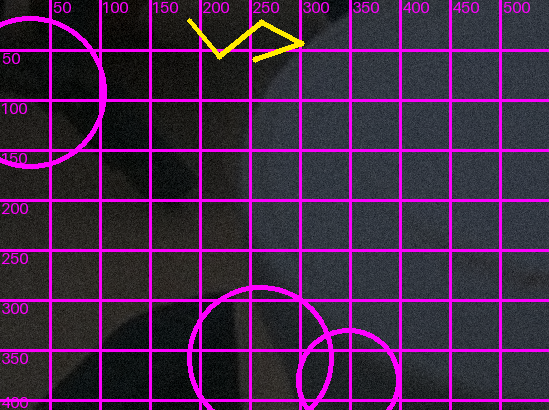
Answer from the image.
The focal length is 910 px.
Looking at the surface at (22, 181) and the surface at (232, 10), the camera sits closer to the surface at (22, 181).
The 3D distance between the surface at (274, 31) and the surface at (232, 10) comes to 0.03 m.
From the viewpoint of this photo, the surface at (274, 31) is 0.34 m away.
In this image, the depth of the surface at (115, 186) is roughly 0.29 m.
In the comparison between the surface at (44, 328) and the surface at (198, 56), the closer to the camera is the surface at (44, 328).
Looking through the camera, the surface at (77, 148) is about 0.31 m away.
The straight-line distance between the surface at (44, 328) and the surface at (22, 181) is 0.07 m.
